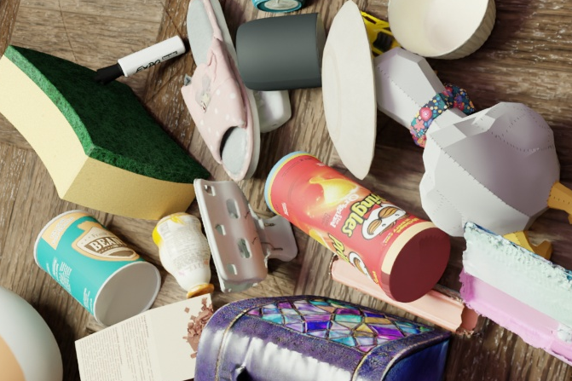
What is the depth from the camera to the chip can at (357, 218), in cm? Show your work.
Edges: (278, 161), (439, 280)
Real size across the line of sight: about 21.4 cm
Size in the image = sqrt((439 - 278)^2 + (280 - 161)^2) = 200 px
Focal length: about 780 px
Distance from the camera = focal length * real size / size in the image = 780 * 21.4 / 200 = 83.5 cm
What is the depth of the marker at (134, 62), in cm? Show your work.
Edges: (95, 79), (184, 42)
Real size across the line of sight: about 13.0 cm
Size in the image = sqrt((184 - 95)^2 + (79 - 42)^2) = 96 px
Distance from the camera = focal length * real size / size in the image = 780 * 13.0 / 96 = 105.6 cm
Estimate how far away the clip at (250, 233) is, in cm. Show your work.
Edges: (207, 180), (239, 292)
Real size across the line of sight: about 13.4 cm
Size in the image = sqrt((239 - 207)^2 + (292 - 180)^2) = 116 px
Distance from the camera = focal length * real size / size in the image = 780 * 13.4 / 116 = 90.1 cm
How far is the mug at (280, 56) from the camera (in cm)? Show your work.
Edges: (235, 47), (323, 47)
Real size across the line of sight: about 10.5 cm
Size in the image = 323 - 235 = 88 px
Distance from the camera = focal length * real size / size in the image = 780 * 10.5 / 88 = 93.1 cm
